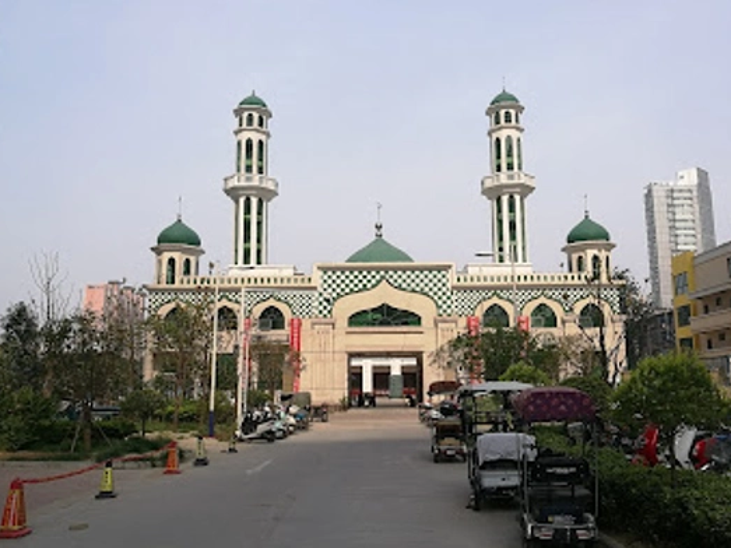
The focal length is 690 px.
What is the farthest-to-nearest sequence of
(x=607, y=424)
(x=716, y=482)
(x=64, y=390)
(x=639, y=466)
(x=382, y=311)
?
(x=382, y=311)
(x=64, y=390)
(x=607, y=424)
(x=639, y=466)
(x=716, y=482)

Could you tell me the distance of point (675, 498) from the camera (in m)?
7.36

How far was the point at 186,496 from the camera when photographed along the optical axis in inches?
521

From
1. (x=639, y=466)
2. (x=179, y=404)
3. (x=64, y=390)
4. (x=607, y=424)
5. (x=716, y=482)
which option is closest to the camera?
(x=716, y=482)

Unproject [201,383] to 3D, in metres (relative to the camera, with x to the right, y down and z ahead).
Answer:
(-8.32, 5.58, 35.28)

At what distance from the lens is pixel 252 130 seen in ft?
184

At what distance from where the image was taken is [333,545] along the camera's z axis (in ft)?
28.7

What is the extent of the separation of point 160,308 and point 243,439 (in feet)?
84.1

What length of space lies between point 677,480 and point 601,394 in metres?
10.6

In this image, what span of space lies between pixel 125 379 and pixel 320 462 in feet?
26.4

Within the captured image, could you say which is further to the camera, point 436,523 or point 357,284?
point 357,284

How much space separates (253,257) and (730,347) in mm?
34131

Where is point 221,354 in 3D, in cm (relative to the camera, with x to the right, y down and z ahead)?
(-902, 503, 4342)

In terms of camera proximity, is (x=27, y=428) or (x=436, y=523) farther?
(x=27, y=428)

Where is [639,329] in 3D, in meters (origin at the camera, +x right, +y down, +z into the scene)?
(14.46, 2.91, 36.11)

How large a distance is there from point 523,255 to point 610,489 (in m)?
46.1

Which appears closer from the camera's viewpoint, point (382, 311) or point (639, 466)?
point (639, 466)

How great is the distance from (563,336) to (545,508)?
1563 inches

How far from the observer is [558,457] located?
851cm

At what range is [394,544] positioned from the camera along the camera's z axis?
8.78 meters

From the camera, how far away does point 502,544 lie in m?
8.76

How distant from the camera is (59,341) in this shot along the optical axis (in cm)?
2092

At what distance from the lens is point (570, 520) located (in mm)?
7998
